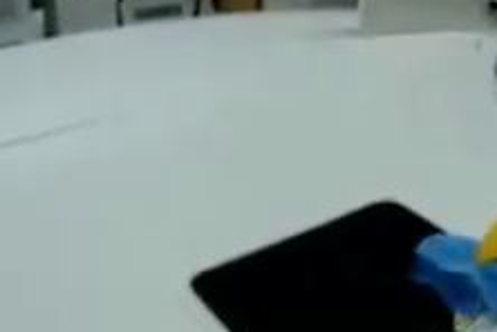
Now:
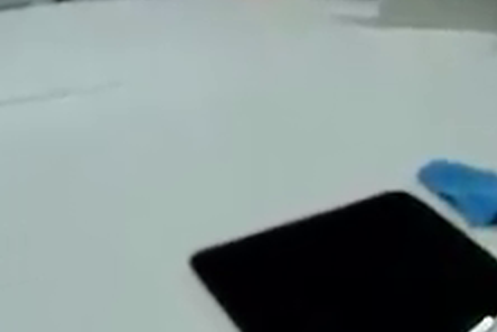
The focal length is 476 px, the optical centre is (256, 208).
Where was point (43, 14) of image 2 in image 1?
[34, 51]
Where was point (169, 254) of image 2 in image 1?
[166, 280]
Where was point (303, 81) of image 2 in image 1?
[289, 100]
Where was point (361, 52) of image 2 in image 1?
[345, 65]
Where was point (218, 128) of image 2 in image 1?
[209, 153]
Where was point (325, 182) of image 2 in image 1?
[314, 197]
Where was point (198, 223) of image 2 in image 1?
[192, 246]
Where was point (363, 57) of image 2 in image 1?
[347, 69]
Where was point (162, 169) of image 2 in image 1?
[157, 197]
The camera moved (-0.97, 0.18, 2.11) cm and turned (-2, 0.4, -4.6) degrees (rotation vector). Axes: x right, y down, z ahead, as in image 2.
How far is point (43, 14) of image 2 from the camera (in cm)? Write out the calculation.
Match in image 1: (34, 51)
Lens distortion: too large to triangulate
Depth by eye ≈ 94.4 cm
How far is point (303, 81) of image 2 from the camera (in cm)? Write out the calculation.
Match in image 1: (289, 100)
Lens distortion: small
Corrected for the turn = (289, 100) rotated by (2, -0.4, 4.6) degrees = (295, 85)
Shift in x = 295 − 303 = -8 px, too small to triangulate
Depth by eye ≈ 68.7 cm
